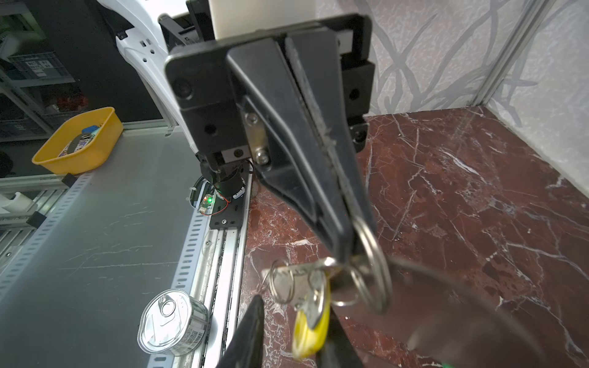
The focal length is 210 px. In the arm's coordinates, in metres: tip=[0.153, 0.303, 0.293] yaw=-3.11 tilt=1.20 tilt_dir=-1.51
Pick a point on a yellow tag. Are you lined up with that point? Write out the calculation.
Yellow tag: at (307, 339)
Spot straight below the gripper: (302, 358)
Error right in the picture ≈ 0.010 m
Error up in the picture ≈ -0.015 m (measured parallel to the ground, though from here the point appears above the landing spot)
Picture right, in the arm's axes = (cos(yaw), sin(yaw)) = (cos(-3.11), sin(-3.11)) = (-1.000, -0.032)
Picture up, in the arm's axes = (-sin(yaw), cos(yaw)) = (0.032, -1.000)
Move = error right * picture right + error up * picture up = 0.010 * (-1.000, -0.032) + (-0.015) * (0.032, -1.000) = (-0.010, 0.015) m
Goal = tip + move = (0.153, 0.303) + (-0.010, 0.015) = (0.143, 0.318) m
Distance to move = sqrt((-0.010)^2 + 0.015^2) = 0.018 m
Lined up (within 0.02 m)? 0.018 < 0.02, so yes
